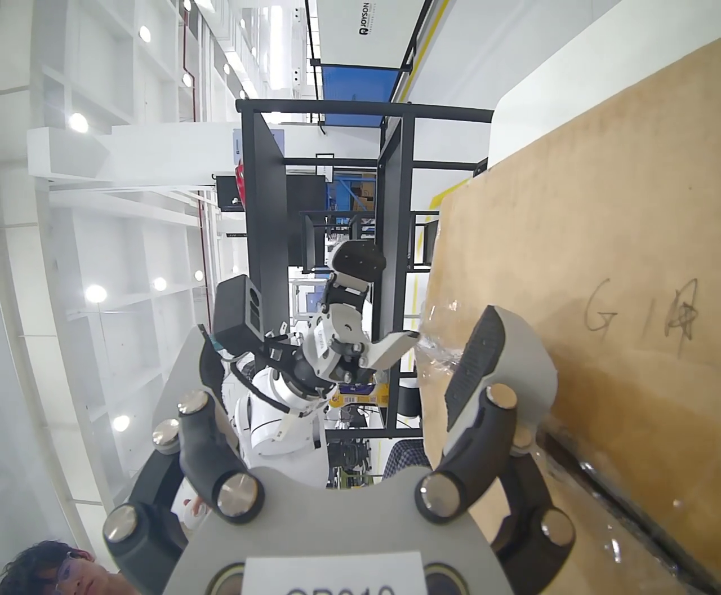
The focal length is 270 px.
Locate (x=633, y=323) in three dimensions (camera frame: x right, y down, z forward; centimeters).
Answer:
(7.2, 0.7, 6.7)

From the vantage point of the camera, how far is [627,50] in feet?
0.650

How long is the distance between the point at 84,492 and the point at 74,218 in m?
2.973

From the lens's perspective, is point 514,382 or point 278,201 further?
point 278,201

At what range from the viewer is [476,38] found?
1615mm

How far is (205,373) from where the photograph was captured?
0.093 meters

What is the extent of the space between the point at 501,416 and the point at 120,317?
14.819 feet

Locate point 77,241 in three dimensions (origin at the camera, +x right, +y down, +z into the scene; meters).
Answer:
(-3.029, -0.617, 2.840)

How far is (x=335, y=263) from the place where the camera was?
272 millimetres

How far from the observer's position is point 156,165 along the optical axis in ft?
10.569

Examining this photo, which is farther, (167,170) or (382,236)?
(167,170)

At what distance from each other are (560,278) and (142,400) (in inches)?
194.00

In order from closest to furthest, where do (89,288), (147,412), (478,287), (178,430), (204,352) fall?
1. (178,430)
2. (204,352)
3. (478,287)
4. (89,288)
5. (147,412)

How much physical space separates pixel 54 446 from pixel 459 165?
4416 millimetres

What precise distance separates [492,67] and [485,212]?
1979 millimetres

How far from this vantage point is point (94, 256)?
3.067 metres

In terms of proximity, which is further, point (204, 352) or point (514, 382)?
point (204, 352)

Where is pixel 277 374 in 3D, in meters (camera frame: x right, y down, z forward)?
(-0.080, 0.083, 0.289)

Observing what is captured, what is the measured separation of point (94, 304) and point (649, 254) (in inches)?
169.50

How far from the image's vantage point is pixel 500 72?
1.405 meters

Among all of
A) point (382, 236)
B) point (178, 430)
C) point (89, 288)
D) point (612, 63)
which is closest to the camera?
point (178, 430)

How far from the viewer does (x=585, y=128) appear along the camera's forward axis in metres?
0.082

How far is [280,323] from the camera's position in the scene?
806mm
